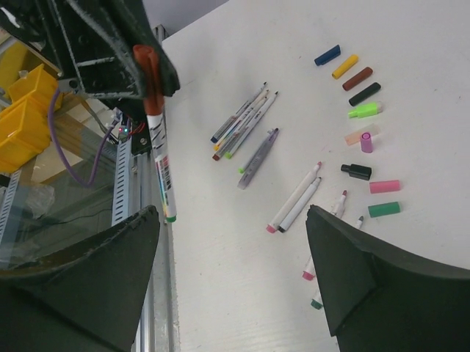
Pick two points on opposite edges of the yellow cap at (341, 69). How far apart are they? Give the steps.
True size ~ 4.5 cm
Edges: (333, 77), (357, 56)
Apparent size = sqrt((357 - 333)**2 + (77 - 56)**2) = 32 px
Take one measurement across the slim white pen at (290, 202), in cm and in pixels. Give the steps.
True size ~ 11.0 cm
Edges: (268, 231), (321, 163)
Apparent size = sqrt((321 - 268)**2 + (231 - 163)**2) = 86 px
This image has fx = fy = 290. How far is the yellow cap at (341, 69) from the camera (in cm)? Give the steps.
Distance = focal length * true size / apparent size = 290 * 4.5 / 32 = 40.8 cm
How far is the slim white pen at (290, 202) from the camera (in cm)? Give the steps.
Distance = focal length * true size / apparent size = 290 * 11.0 / 86 = 37.1 cm
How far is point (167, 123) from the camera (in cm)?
55.3
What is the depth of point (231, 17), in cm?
61.8
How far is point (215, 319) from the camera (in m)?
0.34
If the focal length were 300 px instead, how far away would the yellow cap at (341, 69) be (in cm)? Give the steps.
Distance = focal length * true size / apparent size = 300 * 4.5 / 32 = 42.2 cm
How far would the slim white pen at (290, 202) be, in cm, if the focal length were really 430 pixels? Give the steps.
Distance = focal length * true size / apparent size = 430 * 11.0 / 86 = 55.0 cm
